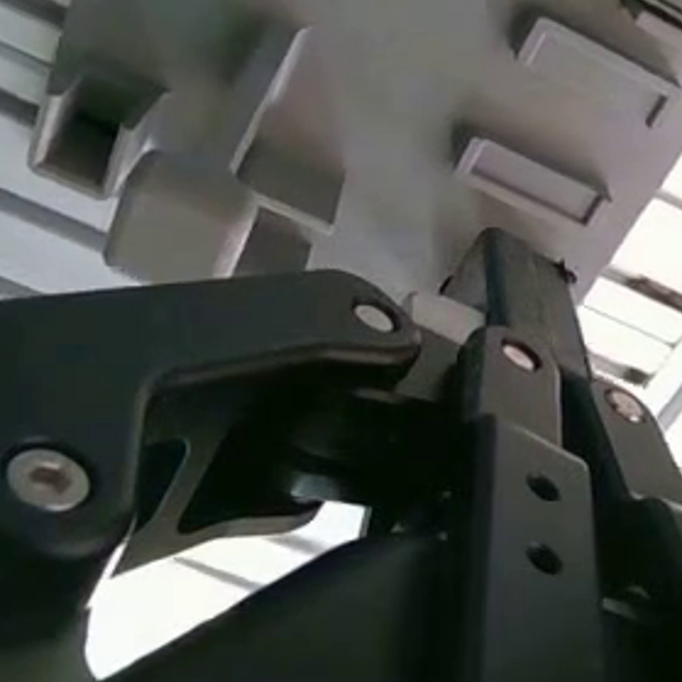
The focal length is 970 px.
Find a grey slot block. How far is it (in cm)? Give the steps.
Location: (553, 50)
Edge pixels: (523, 35), (666, 109)
Size in the image = √((666 - 523)² + (109 - 35)²) = 161 px
Physical size ≈ 5.7 cm
Depth = focal length · physical size / size in the image = 970 · 5.7 / 161 = 34.3 cm
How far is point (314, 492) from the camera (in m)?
0.11
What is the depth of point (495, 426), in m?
0.10
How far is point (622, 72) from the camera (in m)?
0.33
